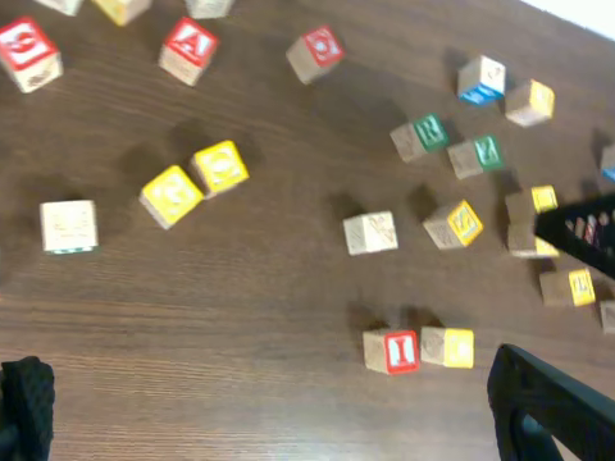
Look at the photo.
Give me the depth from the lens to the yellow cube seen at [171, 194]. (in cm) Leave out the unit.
29
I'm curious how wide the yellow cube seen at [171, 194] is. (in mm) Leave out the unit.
36
